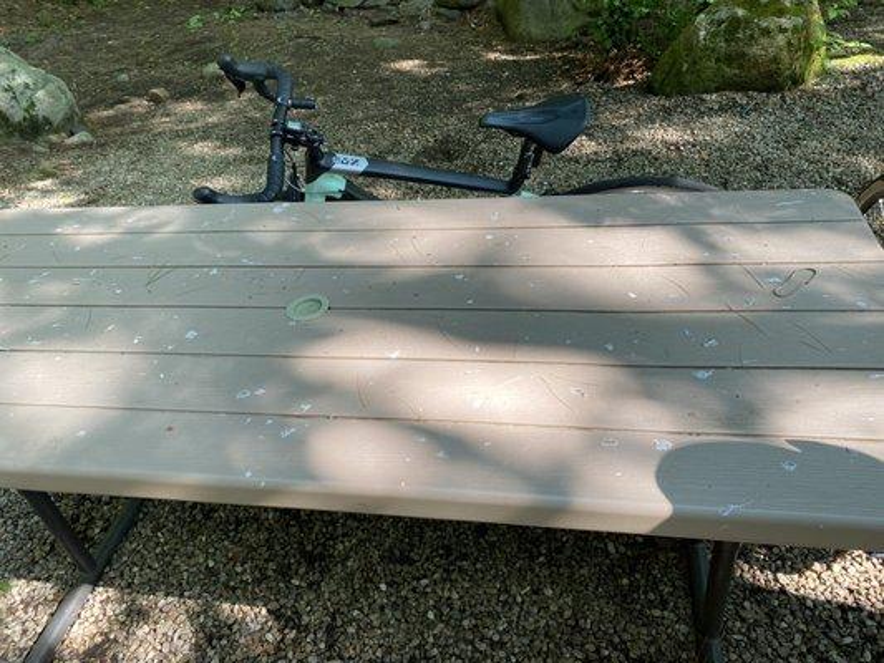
distance between the bicycle frame at (364, 166) and the bicycle at (339, 169) (m) ... 0.06
the point at (58, 481) depth estimate (m) ... 1.54
the bicycle frame at (364, 166) depth value (m) ... 2.35
